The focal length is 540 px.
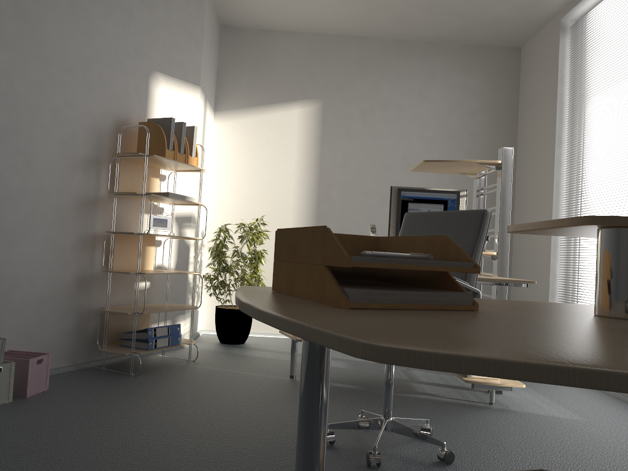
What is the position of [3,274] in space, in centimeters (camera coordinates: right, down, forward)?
(-170, 21, 298)

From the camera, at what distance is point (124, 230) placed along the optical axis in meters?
3.79

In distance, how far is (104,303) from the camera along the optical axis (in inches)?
143

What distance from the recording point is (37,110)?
3127 mm

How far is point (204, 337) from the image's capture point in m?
4.95

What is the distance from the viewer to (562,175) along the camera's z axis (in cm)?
458

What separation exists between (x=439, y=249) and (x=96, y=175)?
312cm

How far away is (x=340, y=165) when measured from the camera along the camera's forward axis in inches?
209

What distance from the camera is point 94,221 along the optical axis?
11.6 feet

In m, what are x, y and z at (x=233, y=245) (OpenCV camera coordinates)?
(-0.78, 0.10, 5.25)

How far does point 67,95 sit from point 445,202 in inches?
98.7

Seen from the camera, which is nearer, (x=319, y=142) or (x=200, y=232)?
(x=200, y=232)

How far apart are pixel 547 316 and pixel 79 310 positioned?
3242mm

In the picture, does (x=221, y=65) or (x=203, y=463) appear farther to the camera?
(x=221, y=65)

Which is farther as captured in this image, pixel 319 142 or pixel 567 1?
pixel 319 142

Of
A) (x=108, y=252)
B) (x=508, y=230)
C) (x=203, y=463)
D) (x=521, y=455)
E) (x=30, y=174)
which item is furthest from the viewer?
(x=108, y=252)

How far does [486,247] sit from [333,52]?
2.43 meters

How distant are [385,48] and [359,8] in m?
0.68

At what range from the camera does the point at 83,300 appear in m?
3.48

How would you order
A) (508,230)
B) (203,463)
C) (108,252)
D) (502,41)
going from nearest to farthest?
1. (508,230)
2. (203,463)
3. (108,252)
4. (502,41)

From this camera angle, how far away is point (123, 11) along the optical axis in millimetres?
3698

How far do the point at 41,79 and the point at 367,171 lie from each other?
3.04 metres

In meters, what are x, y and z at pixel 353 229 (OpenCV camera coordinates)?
(0.39, -0.06, 5.30)
